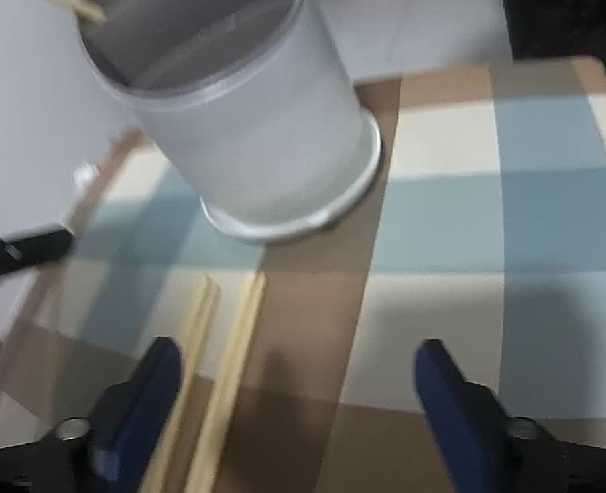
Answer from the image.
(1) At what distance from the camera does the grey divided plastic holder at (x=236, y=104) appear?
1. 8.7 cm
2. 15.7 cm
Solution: 2
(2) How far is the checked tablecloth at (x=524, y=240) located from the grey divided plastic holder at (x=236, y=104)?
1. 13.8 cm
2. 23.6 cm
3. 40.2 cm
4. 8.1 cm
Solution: 1
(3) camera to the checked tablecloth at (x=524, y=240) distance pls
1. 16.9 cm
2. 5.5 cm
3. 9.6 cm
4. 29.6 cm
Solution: 1
